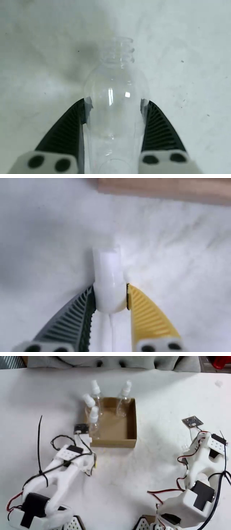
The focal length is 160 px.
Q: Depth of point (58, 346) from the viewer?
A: 7.6 cm
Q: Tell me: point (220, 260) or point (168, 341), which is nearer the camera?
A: point (168, 341)
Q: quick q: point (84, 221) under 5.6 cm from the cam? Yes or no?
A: no
